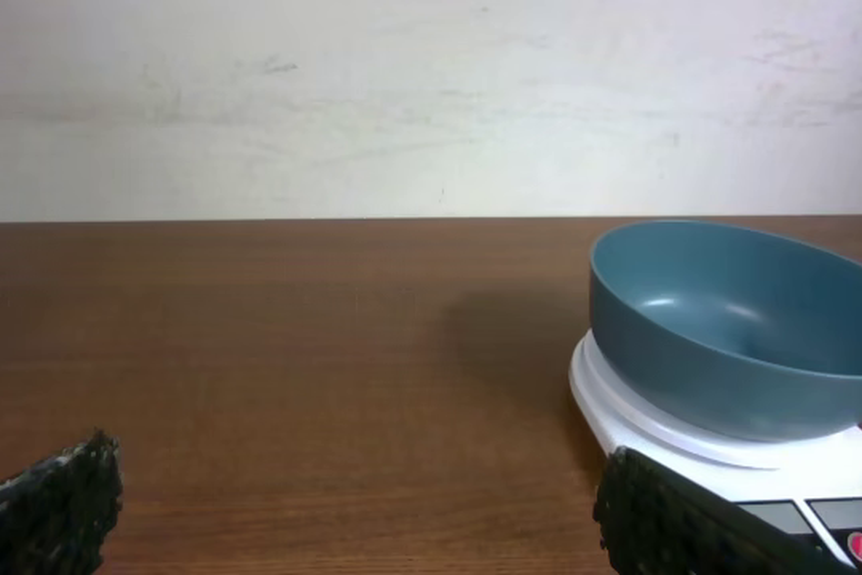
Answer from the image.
- How much approach distance remains between the fingertips and the bowl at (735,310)?
- 24.3 cm
- Which way should I jog the tool to line it up with the scale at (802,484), left or right?
- right
- Along the gripper's pointing direction, would the scale lie beyond a 9 cm advance? Yes or no?
- yes
